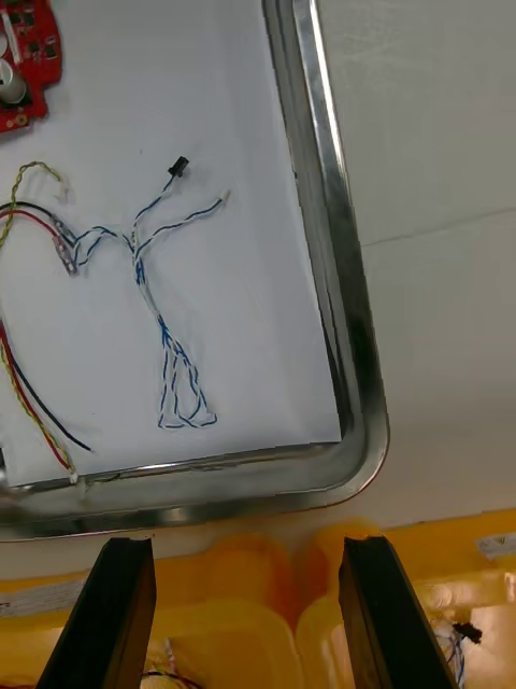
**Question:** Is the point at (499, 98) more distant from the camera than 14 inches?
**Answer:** No.

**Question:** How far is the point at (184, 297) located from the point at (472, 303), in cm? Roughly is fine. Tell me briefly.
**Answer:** The straight-line distance between the point at (184, 297) and the point at (472, 303) is 16 centimeters.

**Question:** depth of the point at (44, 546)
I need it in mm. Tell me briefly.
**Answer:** The distance from the camera to the point at (44, 546) is 280 millimeters.

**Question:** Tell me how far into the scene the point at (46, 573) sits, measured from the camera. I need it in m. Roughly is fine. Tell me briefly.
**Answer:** Seen from the camera, the point at (46, 573) lies at a depth of 0.28 meters.

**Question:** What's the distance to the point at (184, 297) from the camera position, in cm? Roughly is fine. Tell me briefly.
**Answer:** Seen from the camera, the point at (184, 297) lies at a depth of 24 centimeters.

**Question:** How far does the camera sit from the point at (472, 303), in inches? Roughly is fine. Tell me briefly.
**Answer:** The distance between the lens and the point at (472, 303) is 9 inches.

